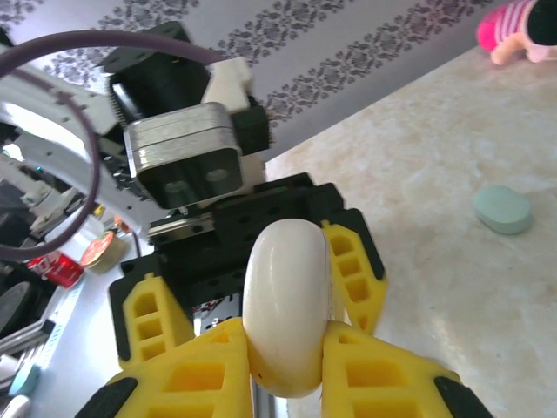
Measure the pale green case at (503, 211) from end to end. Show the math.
True size ≈ 5.3 cm
Edges: (503, 185), (503, 234)
Size in the image = 234 - 185 = 49 px
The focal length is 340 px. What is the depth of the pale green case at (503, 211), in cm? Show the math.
Distance from the camera = focal length · true size / size in the image = 340 · 5.3 / 49 = 36.8 cm
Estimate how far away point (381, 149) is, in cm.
55.8
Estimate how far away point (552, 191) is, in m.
0.360
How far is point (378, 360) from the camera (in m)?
0.070
